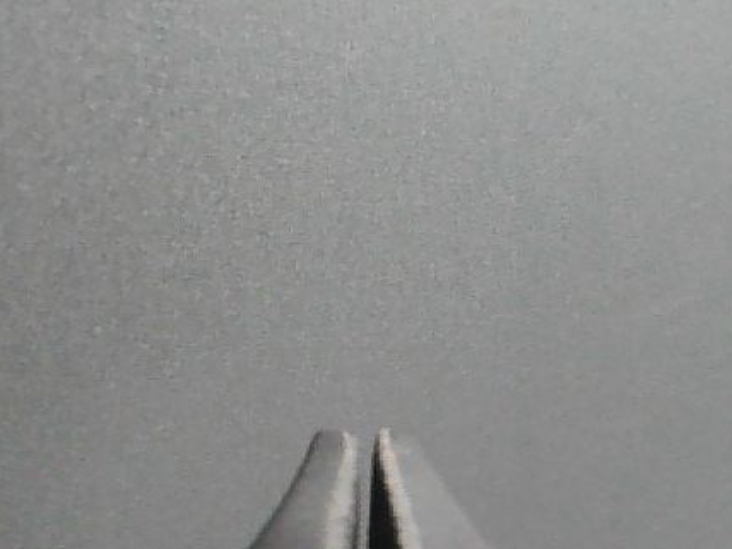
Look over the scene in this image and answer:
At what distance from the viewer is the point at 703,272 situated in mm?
247

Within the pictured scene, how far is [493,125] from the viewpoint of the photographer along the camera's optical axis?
0.705 feet

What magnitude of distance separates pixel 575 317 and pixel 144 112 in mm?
124

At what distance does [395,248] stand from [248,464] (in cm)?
6.2

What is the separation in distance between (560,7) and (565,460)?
12.2cm

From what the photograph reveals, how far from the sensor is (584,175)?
0.23 metres

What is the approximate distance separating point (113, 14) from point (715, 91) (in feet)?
0.55

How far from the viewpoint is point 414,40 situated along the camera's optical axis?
8.05 inches

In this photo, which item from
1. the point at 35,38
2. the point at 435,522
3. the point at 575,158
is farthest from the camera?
the point at 575,158

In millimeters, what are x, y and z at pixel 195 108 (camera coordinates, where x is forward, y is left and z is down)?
(184, 37, -36)

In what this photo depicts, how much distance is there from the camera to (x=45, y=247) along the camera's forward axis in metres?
0.18

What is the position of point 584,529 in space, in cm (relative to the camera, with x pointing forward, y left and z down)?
(23.8, -6.1, 7.1)

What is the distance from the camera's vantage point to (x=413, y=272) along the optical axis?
0.21 m

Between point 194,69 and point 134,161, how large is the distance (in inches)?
0.96

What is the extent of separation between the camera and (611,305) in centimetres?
23.4

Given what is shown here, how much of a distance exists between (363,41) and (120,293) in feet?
0.27

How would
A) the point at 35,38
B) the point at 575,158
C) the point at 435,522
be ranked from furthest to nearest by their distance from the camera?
the point at 575,158, the point at 35,38, the point at 435,522

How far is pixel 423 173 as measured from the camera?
0.682 feet

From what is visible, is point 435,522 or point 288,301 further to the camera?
point 288,301

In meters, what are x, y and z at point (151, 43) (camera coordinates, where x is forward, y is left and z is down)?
(0.181, 0.046, -0.050)

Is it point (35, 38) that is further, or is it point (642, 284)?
point (642, 284)

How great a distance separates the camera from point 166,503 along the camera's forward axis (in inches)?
7.54

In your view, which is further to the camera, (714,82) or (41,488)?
(714,82)
